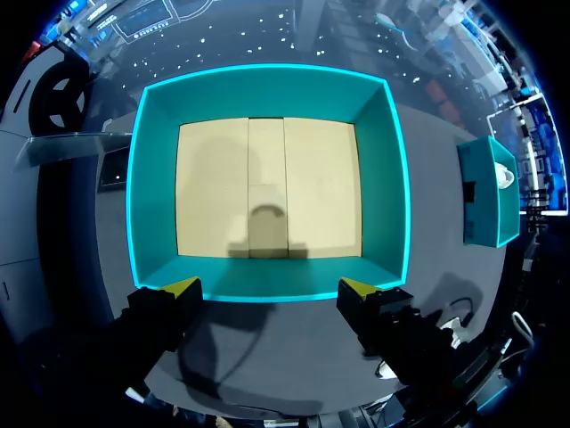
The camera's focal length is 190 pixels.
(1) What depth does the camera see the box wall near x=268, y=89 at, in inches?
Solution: Approx. 9.5 inches
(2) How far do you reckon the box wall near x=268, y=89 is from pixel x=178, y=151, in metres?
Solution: Approx. 0.210 metres
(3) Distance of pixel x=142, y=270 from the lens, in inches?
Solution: Approx. 8.2 inches
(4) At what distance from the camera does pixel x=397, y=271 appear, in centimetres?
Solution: Approx. 21.7 centimetres
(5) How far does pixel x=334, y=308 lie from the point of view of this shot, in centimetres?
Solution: Approx. 34.3 centimetres
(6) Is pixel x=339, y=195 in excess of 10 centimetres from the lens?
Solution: Yep
